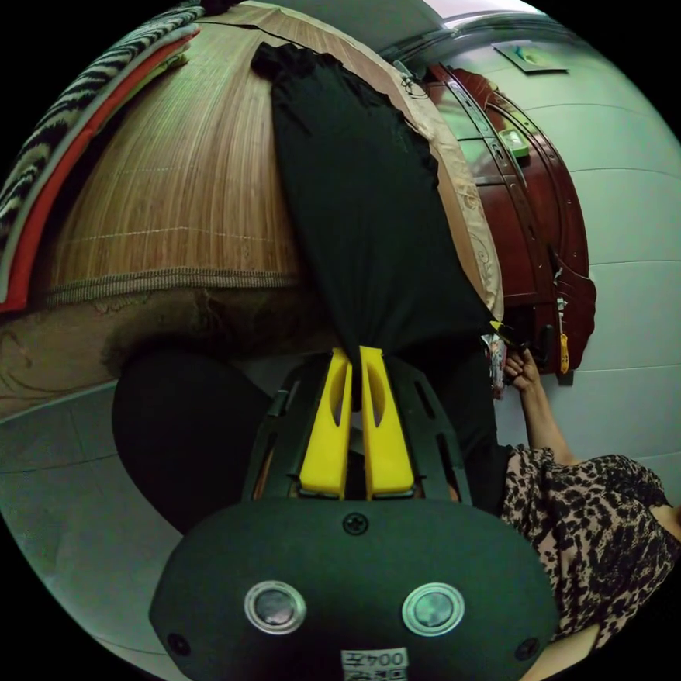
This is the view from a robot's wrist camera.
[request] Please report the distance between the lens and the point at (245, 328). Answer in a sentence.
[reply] The photo places the point at (245, 328) at a depth of 21.7 centimeters.
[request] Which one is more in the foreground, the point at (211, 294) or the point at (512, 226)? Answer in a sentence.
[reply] Of the two, the point at (211, 294) and the point at (512, 226), the one nearest the camera is the point at (211, 294).
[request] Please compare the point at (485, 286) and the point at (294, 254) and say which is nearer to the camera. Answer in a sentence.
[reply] Of the point at (485, 286) and the point at (294, 254), the lower depth value goes to the point at (294, 254).
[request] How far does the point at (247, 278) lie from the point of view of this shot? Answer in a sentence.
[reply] The point at (247, 278) sits 18.6 centimeters from the camera.
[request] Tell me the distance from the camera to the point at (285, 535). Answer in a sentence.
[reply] In camera coordinates, the point at (285, 535) has a depth of 4.0 centimeters.
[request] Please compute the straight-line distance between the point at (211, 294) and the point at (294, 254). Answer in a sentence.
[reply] Measured in 3D, the distance from the point at (211, 294) to the point at (294, 254) is 9.5 centimeters.
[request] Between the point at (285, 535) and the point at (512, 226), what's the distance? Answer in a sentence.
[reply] The point at (285, 535) and the point at (512, 226) are 132.0 centimeters apart.
